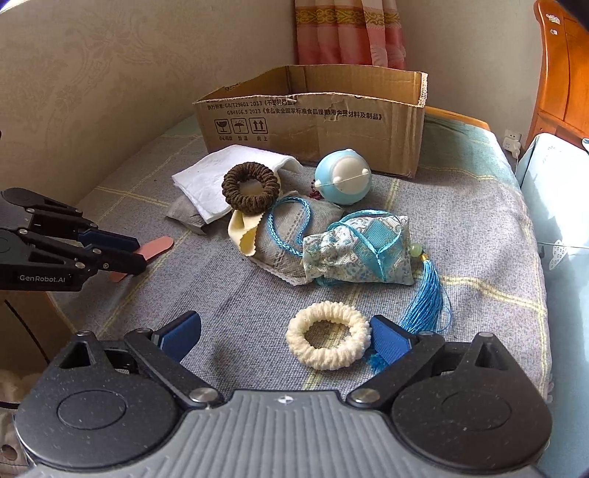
In camera coordinates, the grey cloth bag at column 291, row 235 has a depth of 188 mm.
In camera coordinates, the round blue toy at column 342, row 177 has a depth of 200 mm.
In camera coordinates, the patterned blue pouch at column 359, row 254 has a depth of 161 mm.
In camera coordinates, the folded white cloth at column 206, row 180 has a depth of 237 mm.
In camera coordinates, the pale yellow cloth at column 245, row 235 has a depth of 178 mm.
In camera coordinates, pixel column 321, row 47 has a depth of 690 mm.
Of the two, pixel column 381, row 367 and pixel column 402, row 60, the farther is pixel column 402, row 60.
Of the two, pixel column 304, row 17 and pixel column 166, row 364, the one nearest the camera is pixel column 166, row 364.
